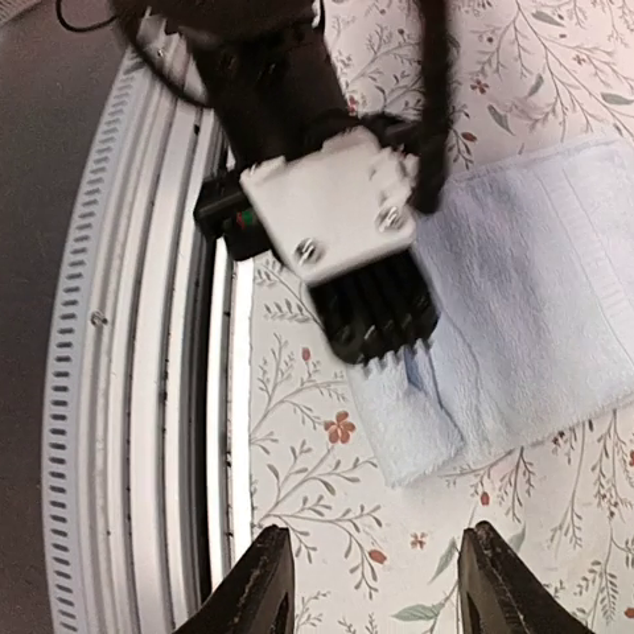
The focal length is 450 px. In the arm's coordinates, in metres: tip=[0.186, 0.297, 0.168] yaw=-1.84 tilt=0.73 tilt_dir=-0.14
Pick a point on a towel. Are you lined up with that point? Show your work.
Towel: pixel (577, 300)
Where the gripper would land if lowered straight down: (407, 486)
Error right in the picture ≈ 0.112 m
Error up in the picture ≈ 0.103 m
Picture right, in the arm's axes = (cos(yaw), sin(yaw)) = (cos(-1.84), sin(-1.84)) = (-0.266, -0.964)
Picture up, in the arm's axes = (-sin(yaw), cos(yaw)) = (0.964, -0.266)
Move = error right × picture right + error up × picture up = 0.112 × (-0.266, -0.964) + 0.103 × (0.964, -0.266) = (0.069, -0.135) m
Target = tip + move = (0.186, 0.297) + (0.069, -0.135) = (0.255, 0.162) m
Length of the move = √(0.069² + (-0.135)²) = 0.152 m
Lined up (within 0.02 m)? 0.152 ≥ 0.02, so no
